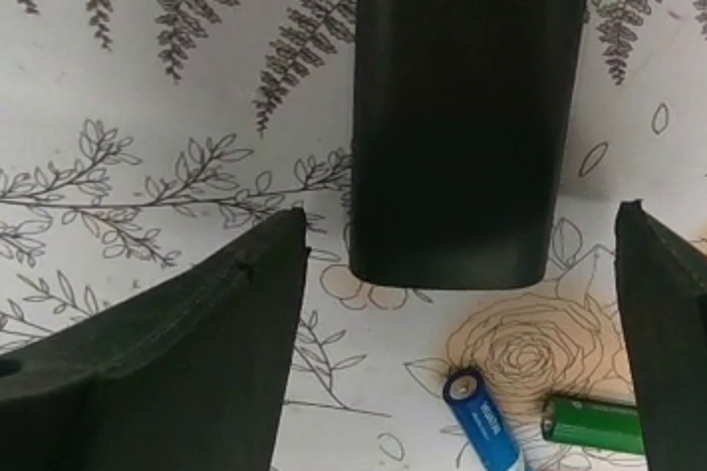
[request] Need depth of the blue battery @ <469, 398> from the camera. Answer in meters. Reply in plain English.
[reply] The depth at the blue battery @ <469, 398> is 0.175 m.
